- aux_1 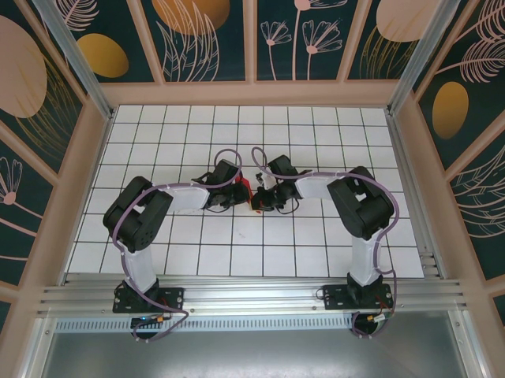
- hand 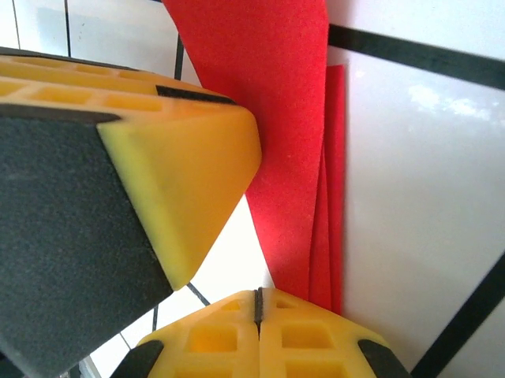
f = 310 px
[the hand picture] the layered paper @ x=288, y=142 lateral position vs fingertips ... Right by 7 mm
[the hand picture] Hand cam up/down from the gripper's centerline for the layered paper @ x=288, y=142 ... Up
